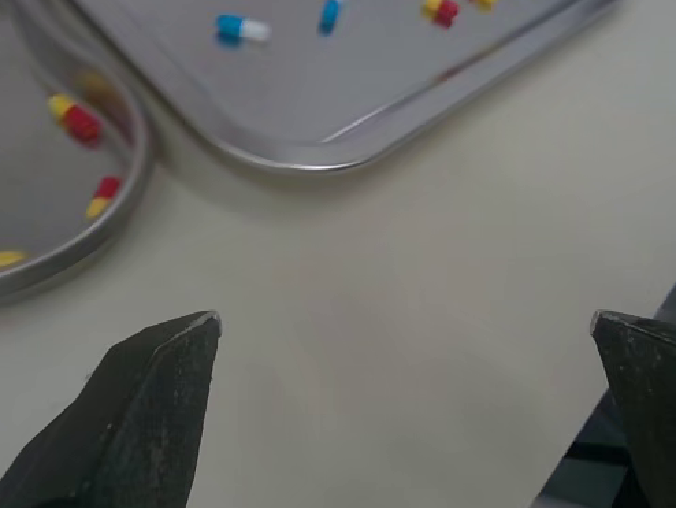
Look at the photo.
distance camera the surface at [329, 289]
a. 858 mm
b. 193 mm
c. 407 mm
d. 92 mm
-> b
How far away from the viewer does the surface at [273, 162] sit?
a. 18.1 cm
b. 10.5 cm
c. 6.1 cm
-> a
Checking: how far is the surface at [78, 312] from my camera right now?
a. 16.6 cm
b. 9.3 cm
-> a
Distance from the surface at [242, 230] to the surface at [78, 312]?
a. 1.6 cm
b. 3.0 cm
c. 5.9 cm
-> c
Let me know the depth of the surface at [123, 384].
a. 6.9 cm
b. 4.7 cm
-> a
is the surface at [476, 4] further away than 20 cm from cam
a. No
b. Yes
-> b
